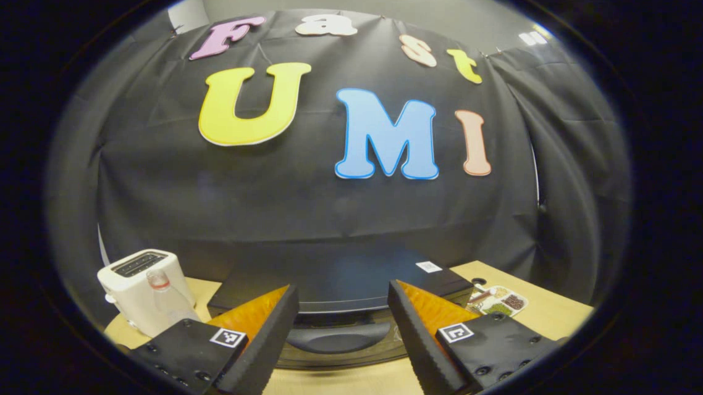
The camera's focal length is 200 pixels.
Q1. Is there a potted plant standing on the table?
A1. No, there isn't one.

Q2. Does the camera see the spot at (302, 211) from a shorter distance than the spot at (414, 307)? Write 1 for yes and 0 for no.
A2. 0

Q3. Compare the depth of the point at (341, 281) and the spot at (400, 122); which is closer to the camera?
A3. The point at (341, 281)

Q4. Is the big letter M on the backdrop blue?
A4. Yes, it's blue.

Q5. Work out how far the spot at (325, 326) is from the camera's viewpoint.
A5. 17.0 cm

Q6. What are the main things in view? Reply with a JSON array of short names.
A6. ["colorful letters", "black cloth backdrop", "white toaster", "clear bottle", "black box-like object with a handle", "light wooden table", "gripper fingers"]

